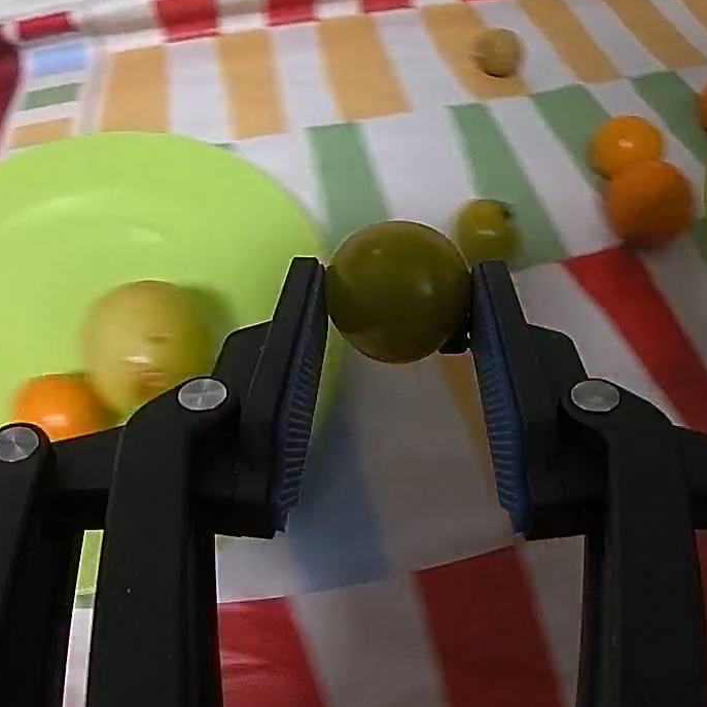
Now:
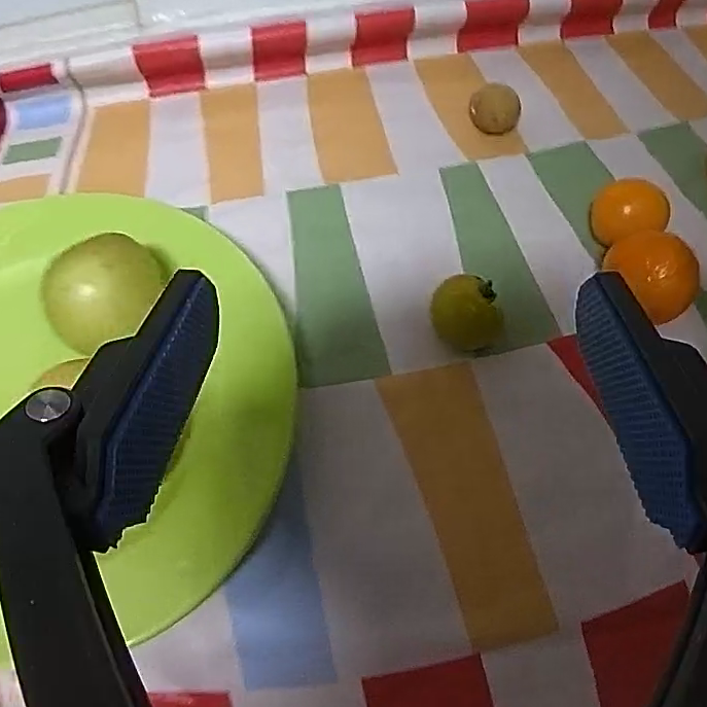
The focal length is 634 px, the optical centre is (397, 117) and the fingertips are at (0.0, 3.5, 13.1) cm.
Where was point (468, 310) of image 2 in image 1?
[485, 230]
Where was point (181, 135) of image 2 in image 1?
[200, 78]
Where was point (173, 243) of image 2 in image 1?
[203, 177]
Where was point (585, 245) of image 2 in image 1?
[585, 176]
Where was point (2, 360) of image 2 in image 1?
[38, 300]
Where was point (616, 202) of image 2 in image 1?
[615, 137]
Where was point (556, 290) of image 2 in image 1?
[561, 216]
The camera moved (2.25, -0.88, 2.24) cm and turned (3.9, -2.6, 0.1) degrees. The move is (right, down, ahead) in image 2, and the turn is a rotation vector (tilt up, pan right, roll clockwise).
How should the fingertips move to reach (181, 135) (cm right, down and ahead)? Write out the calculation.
Match in image 1: (200, 78)
Lens distortion: small
Corrected for the turn = (200, 78) rotated by (-3.9, 2.6, -0.1) degrees = (231, 122)
Disparity in x = 231 - 181 = 50 px
Pixels from centre = 231 - 397 = -166 px
Depth = (focal length * move right - pixels from centre * move ahead) / disparity = (634 * 2.25 - (-166) * 2.24) / 50 = (1426.5 - (-371.84)) / 50 = 1798.34 / 50 = 36.0 cm
Right of the camera ≈ -12.8 cm
Down from the camera ≈ 1.1 cm
From the fingertips = (right, down, depth) - fingertips = (-12.8, 1.1, 36.0) - (0.0, 3.5, 13.1) = (-12.8, -2.4, 22.9) cm
Would closing now pinch that exact spot? no
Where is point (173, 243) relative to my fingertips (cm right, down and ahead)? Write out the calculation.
Match in image 1: (203, 177)
Lens distortion: too large to triangulate
Depth ≈ 26.1 cm
Right of the camera ≈ -9.8 cm
Down from the camera ≈ 5.5 cm
From the fingertips = (right, down, depth) - fingertips = (-9.8, 5.5, 26.1) - (0.0, 3.5, 13.1) = (-9.8, 2.0, 13.0) cm
Would closing now pinch that exact spot? no
